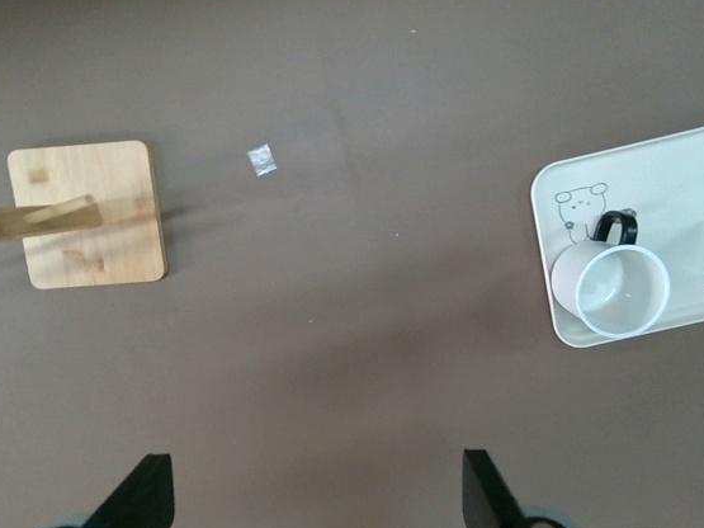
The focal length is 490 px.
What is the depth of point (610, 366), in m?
0.590
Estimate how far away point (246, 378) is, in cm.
59.8
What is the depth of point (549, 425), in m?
0.604
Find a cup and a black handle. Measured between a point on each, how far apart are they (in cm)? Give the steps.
Cup: pixel (614, 284), depth ≈ 57.2 cm
Black handle: pixel (610, 217), depth ≈ 53.2 cm
Offset in the image plane ≈ 7.8 cm
Depth offset = 57.2 − 53.2 = 4.0 cm
Straight-line distance = √(offset in the image plane² + depth offset²) = √(7.8² + 4.0²) = 8.8 cm
